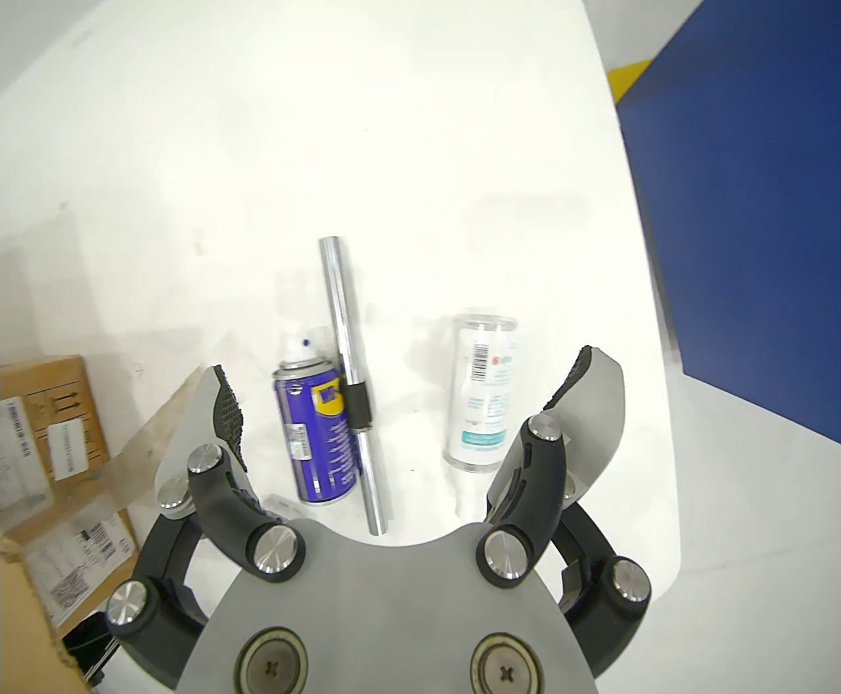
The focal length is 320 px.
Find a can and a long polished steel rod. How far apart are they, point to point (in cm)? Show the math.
Can: at (311, 403), depth ≈ 20.6 cm
Long polished steel rod: at (340, 292), depth ≈ 21.8 cm
Gap across the image ≈ 7.5 cm
Depth gap = 21.8 - 20.6 = 1.2 cm
Distance = √(gap across the image² + depth gap²) = √(7.5² + 1.2²) = 7.6 cm
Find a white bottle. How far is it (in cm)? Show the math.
Position in the image: (483, 362)
Edge pixels: (474, 471), (486, 315)
Span in the image = √((486 - 474)² + (471 - 315)²) = 156 px
Real span ≈ 9.6 cm
Distance from the camera = focal length · real span / span in the image = 320 · 9.6 / 156 = 19.7 cm
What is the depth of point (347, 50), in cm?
20.1
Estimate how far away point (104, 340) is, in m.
0.285
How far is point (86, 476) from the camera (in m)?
0.291
